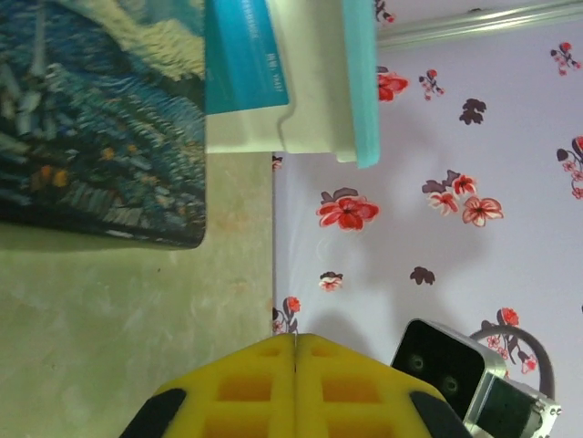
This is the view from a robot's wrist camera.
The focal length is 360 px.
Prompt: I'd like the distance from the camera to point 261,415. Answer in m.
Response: 0.058

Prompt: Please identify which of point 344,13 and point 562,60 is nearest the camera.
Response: point 344,13

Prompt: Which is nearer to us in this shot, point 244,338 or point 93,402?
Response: point 93,402

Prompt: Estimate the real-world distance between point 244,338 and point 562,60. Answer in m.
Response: 0.763

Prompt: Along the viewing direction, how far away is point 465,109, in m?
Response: 0.694

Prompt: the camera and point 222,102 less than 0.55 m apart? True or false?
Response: True.

